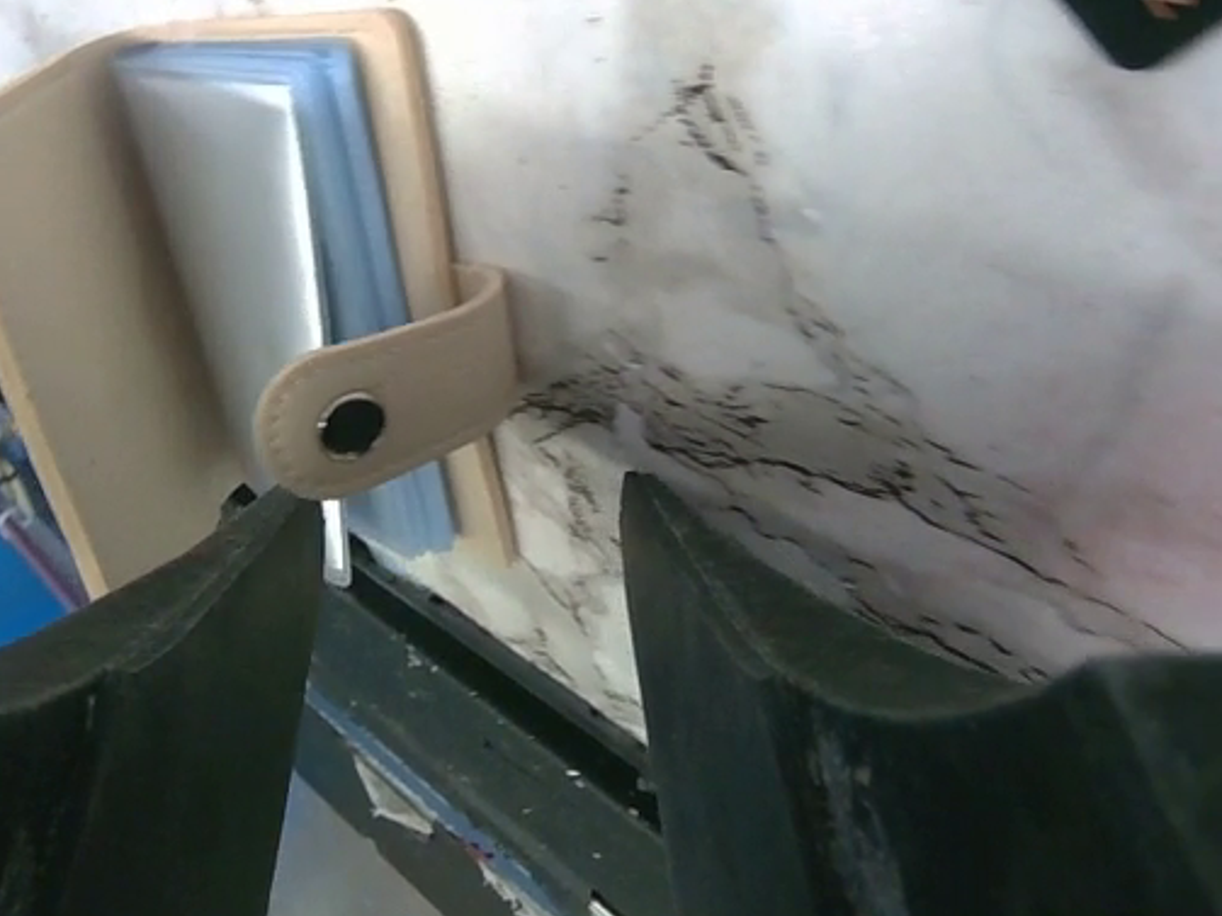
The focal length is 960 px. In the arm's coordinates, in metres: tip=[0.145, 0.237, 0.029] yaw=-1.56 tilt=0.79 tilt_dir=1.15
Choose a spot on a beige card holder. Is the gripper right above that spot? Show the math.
Beige card holder: at (35, 193)
Where the gripper would land: (551, 439)
Error right in the image ≈ -0.070 m
Error up in the image ≈ 0.040 m
Image right, in the arm's axes = (cos(yaw), sin(yaw)) = (cos(-1.56), sin(-1.56)) = (0.011, -1.000)
Image up, in the arm's axes = (-sin(yaw), cos(yaw)) = (1.000, 0.011)
Move = error right * image right + error up * image up = -0.070 * (0.011, -1.000) + 0.040 * (1.000, 0.011) = (0.039, 0.070) m
Goal = tip + move = (0.145, 0.237) + (0.039, 0.070) = (0.184, 0.307) m
Distance to move = sqrt(0.039^2 + 0.070^2) = 0.080 m
Lined up (within 0.02 m)? 0.080 >= 0.02, so no
